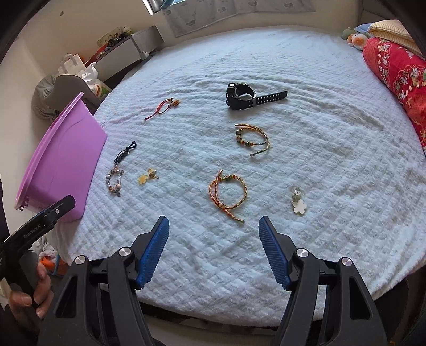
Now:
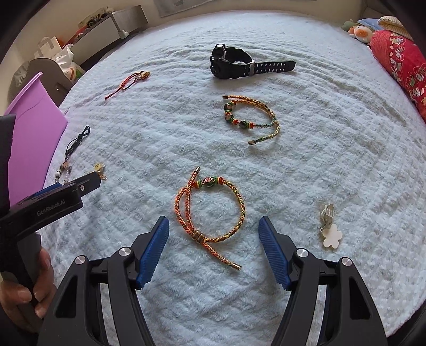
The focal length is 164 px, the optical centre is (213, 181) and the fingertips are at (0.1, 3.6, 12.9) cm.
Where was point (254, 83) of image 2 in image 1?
[256, 113]
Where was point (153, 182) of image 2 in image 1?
[194, 179]
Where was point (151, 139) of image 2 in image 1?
[190, 153]
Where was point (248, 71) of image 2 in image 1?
[252, 103]
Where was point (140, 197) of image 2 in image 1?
[186, 187]
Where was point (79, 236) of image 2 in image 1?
[136, 216]
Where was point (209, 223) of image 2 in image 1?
[227, 199]
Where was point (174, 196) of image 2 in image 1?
[208, 185]
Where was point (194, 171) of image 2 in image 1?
[219, 171]
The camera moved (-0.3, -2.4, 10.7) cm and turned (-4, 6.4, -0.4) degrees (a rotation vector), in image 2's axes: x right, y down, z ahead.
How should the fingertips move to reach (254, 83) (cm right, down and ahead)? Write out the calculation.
Match in image 1: (256, 113)
Lens distortion: too large to triangulate
Depth by eye: about 18.7 cm
Right of the camera: about 5.4 cm
Down from the camera: about -13.1 cm
From the fingertips = (right, down, depth) - fingertips = (5.4, -13.1, 18.7) - (0.1, 3.6, 12.9) = (5.3, -16.7, 5.8) cm
Between the fingers? no
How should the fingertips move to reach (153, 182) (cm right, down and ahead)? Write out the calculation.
Match in image 1: (194, 179)
Lens distortion: too large to triangulate
Depth by eye: about 14.8 cm
Right of the camera: about -5.7 cm
Down from the camera: about 0.1 cm
From the fingertips = (right, down, depth) - fingertips = (-5.7, 0.1, 14.8) - (0.1, 3.6, 12.9) = (-5.8, -3.5, 1.9) cm
Between the fingers? no
